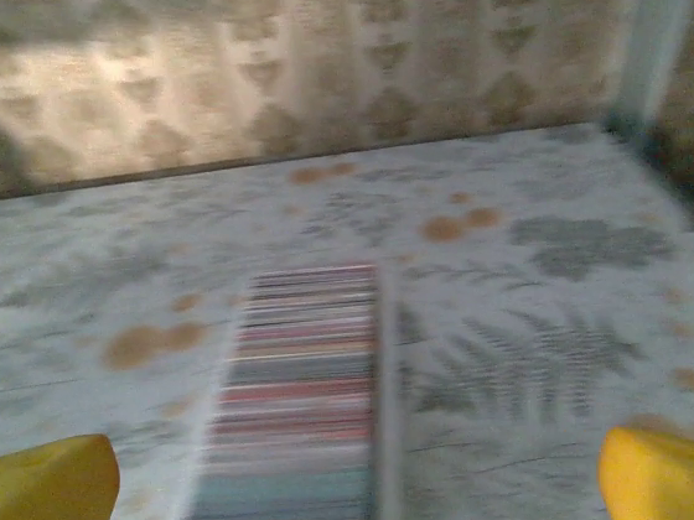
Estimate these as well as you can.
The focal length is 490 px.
### Camera-to-spot at (316, 368) range? [centimeters] Tell me briefly.
27.2 centimetres.

### What's the distance between the spot at (73, 104) and the spot at (131, 109)? [centimeters] Tell me briefly.
About 6.5 centimetres.

### How far are the spot at (316, 368) and the spot at (462, 147) from each other? [centimeters] Answer in a sentence.
I'd say 37.3 centimetres.

### How far are the spot at (574, 61) and the spot at (452, 479) from each other? [centimeters] Tell me briefly.
49.8 centimetres or so.

### Say the depth of the spot at (452, 479). [centimeters] Tell me briefly.
Looks like 27.0 centimetres.

### Which of the spot at (462, 147) and the spot at (578, 312) is the camera farther from? Answer in a sentence.
The spot at (462, 147) is deeper.

### Distance of the spot at (131, 109) from the lens? [centimeters] Answer in a sentence.
The spot at (131, 109) sits about 56.6 centimetres away.

### quick q: the spot at (73, 104) under 82 centimetres from the cam? Write 1 for yes and 0 for no.
1

